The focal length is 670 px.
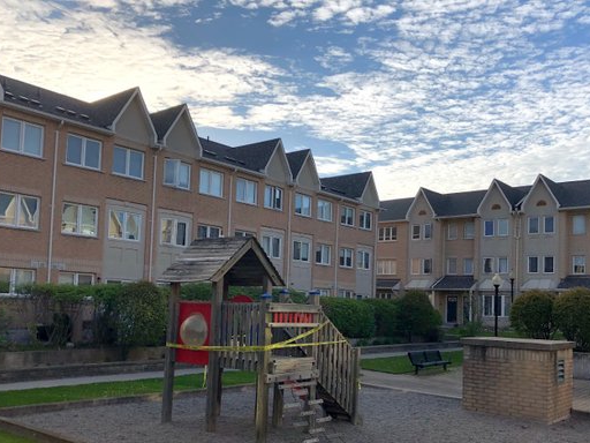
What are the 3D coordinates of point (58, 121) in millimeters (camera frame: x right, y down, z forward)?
(-10434, -4395, 29785)

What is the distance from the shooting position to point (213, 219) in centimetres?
3767

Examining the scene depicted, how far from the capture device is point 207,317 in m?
12.7

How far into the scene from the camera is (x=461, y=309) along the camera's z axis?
5970cm

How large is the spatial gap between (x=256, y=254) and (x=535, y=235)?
4716cm

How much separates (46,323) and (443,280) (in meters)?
45.2

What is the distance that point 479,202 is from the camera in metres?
60.9

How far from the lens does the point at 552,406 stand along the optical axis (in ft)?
46.0

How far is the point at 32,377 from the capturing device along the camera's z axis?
58.9 feet

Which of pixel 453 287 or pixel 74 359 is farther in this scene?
pixel 453 287

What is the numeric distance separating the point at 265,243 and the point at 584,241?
28.0m

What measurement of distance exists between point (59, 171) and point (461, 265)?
41.3 m

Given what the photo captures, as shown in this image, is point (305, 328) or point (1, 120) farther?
point (1, 120)

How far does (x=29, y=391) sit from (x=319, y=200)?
106ft

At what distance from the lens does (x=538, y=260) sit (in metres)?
55.5

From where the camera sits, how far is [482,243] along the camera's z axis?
5906 centimetres

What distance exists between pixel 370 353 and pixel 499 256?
3084 centimetres

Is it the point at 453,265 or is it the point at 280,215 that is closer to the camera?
the point at 280,215

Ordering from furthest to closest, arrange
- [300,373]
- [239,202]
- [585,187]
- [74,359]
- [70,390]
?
1. [585,187]
2. [239,202]
3. [74,359]
4. [70,390]
5. [300,373]

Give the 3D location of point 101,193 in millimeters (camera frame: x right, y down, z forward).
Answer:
(-9072, -1327, 31717)

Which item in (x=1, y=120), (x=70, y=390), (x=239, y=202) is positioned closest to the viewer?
(x=70, y=390)

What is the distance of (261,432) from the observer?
1115cm

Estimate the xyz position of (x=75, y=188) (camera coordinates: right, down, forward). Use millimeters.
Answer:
(-9939, -1487, 30584)
